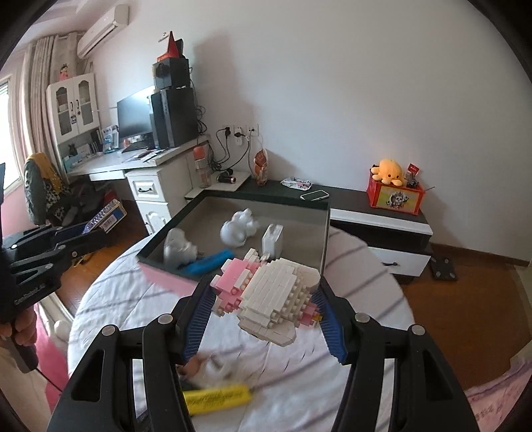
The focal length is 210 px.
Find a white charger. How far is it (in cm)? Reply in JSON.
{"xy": [273, 238], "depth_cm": 31.0}
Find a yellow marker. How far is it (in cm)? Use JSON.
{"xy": [218, 397], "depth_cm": 15.6}
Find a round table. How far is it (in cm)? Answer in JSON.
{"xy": [366, 286], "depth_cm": 27.9}
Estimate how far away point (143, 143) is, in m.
1.297
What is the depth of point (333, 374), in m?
0.180
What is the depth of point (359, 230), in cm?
100.7
